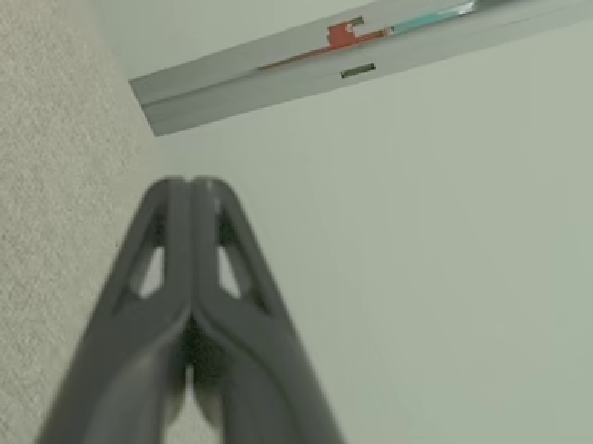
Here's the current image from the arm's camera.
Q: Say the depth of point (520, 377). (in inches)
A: Roughly 40.3 in from the viewpoint.
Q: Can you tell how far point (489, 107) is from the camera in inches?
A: Approximately 31.4 in.
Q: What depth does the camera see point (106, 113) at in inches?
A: 14.9 in, roughly.
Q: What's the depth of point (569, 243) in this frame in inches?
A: About 35.5 in.
